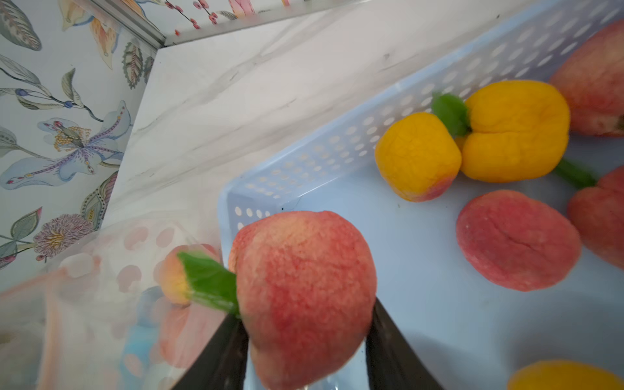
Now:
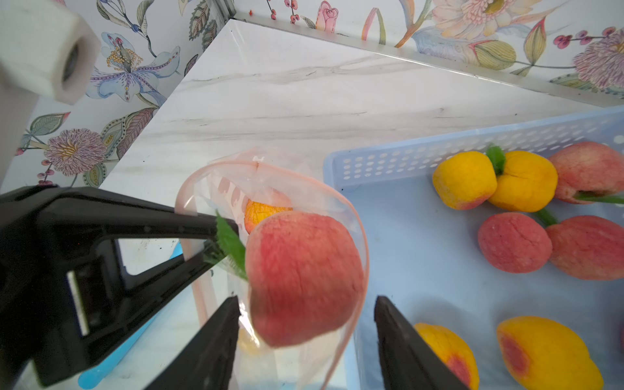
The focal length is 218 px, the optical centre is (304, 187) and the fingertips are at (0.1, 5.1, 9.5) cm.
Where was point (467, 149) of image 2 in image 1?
[406, 111]
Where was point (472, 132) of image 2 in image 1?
[392, 91]
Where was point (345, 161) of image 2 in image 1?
[250, 186]
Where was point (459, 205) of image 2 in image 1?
[414, 198]
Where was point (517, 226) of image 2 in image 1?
[499, 222]
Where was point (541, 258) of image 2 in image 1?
[556, 268]
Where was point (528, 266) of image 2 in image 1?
[536, 282]
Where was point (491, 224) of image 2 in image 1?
[464, 220]
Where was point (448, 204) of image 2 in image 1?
[405, 198]
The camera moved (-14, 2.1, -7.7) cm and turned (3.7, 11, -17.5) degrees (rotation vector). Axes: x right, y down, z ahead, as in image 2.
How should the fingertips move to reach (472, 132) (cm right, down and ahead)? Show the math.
Same point in image 1: (392, 91)
Lens distortion: small
Without the rotation = (392, 91) rotated by (-3.7, -11, 17.5) degrees = (366, 135)
Parallax in x = 366 - 472 = -106 px
Pixels from centre = 366 - 304 = 62 px
Depth = (focal length * move right - pixels from centre * move ahead) / parallax = (218 * (-14) - 62 * (-7.7)) / (-106) = (-3052 - (-477.4)) / (-106) = -2574.6 / (-106) = 24.3 cm
Right of the camera ~ 18.8 cm
Down from the camera ~ -5.6 cm
From the fingertips = (right, down, depth) - fingertips = (18.8, -5.6, 24.3) - (0.1, 5.1, 9.5) = (18.7, -10.7, 14.8) cm
Would closing now pinch that exact spot? no
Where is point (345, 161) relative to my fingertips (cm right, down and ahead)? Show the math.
Same point in image 1: (250, 186)
Lens distortion: small
Without the rotation = (250, 186) rotated by (-3.7, -11, 17.5) degrees = (204, 176)
Parallax in x = 204 - 345 = -141 px
Pixels from centre = 204 - 304 = -100 px
Depth = (focal length * move right - pixels from centre * move ahead) / parallax = (218 * (-14) - (-100) * (-7.7)) / (-141) = (-3052 - 770) / (-141) = -3822 / (-141) = 27.1 cm
Right of the camera ~ 5.1 cm
Down from the camera ~ -2.9 cm
From the fingertips = (right, down, depth) - fingertips = (5.1, -2.9, 27.1) - (0.1, 5.1, 9.5) = (5.0, -8.0, 17.6) cm
Would closing now pinch that exact spot? no
